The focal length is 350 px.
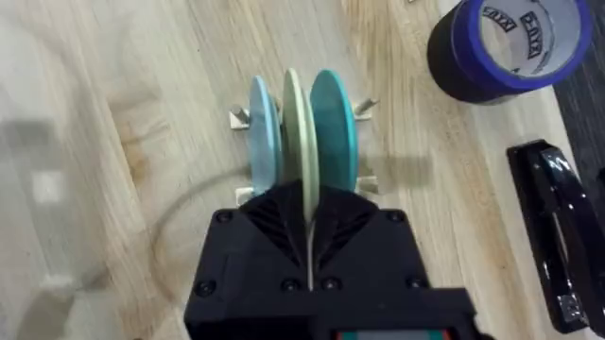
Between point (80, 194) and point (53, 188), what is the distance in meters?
0.024

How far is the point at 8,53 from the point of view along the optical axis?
0.302 metres

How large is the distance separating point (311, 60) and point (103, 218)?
235mm

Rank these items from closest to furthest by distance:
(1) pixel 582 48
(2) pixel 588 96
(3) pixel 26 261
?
(1) pixel 582 48
(3) pixel 26 261
(2) pixel 588 96

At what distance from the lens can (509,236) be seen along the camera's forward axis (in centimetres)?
33.5

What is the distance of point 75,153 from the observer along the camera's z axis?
0.305 meters

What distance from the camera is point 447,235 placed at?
330mm

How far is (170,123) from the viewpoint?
1.022 feet

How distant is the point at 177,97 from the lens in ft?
1.023

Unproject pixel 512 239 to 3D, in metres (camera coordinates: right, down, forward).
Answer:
(0.200, 0.073, 0.335)

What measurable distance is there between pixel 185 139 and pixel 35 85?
0.138m

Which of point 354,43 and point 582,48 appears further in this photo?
point 354,43

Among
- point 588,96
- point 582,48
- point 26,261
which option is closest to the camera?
point 582,48

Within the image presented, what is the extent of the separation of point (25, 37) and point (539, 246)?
505 millimetres

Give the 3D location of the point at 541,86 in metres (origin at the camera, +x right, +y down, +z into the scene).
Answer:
(0.178, -0.060, 0.261)

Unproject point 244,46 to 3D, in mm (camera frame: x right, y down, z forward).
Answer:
(-57, -108, 316)

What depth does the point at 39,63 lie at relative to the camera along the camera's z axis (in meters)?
0.304

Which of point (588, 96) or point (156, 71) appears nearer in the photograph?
point (156, 71)

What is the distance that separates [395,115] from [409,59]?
0.055 m

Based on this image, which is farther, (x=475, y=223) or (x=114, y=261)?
(x=475, y=223)

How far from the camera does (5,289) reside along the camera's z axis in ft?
0.987

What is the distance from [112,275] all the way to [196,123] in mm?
154

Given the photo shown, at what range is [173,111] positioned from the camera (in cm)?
31.2
